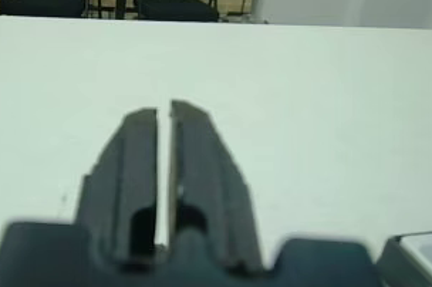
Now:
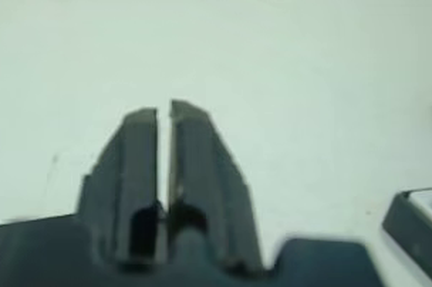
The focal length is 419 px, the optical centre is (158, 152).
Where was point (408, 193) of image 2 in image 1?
[399, 238]
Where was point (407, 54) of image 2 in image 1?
[403, 93]
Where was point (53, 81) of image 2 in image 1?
[62, 119]
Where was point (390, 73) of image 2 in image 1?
[386, 112]
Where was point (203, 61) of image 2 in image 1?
[206, 100]
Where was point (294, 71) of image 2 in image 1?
[294, 110]
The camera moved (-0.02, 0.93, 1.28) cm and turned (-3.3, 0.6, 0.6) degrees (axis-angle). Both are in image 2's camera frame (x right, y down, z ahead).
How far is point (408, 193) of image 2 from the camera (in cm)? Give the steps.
In image 1: (399, 238)
Lens distortion: small
Without the rotation = (399, 238) rotated by (3.3, -0.6, -0.6) degrees = (392, 210)
Parallax in y = 210 - 193 = 17 px
Pixels from centre = 210 - 152 = 58 px
Depth = (focal length * move down - pixels from centre * move ahead) / parallax = (419 * 0.93 - 58 * 1.28) / 17 = (389.67 - 74.24) / 17 = 315.43 / 17 = 18.6 cm
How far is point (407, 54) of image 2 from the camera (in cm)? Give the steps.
In image 1: (403, 93)
Lens distortion: small
Without the rotation = (403, 93) rotated by (3.3, -0.6, -0.6) degrees = (399, 66)
Parallax in y = 66 - 54 = 12 px
Pixels from centre = 66 - 152 = -86 px
Depth = (focal length * move down - pixels from centre * move ahead) / parallax = (419 * 0.93 - (-86) * 1.28) / 12 = (389.67 - (-110.08)) / 12 = 499.75 / 12 = 41.6 cm
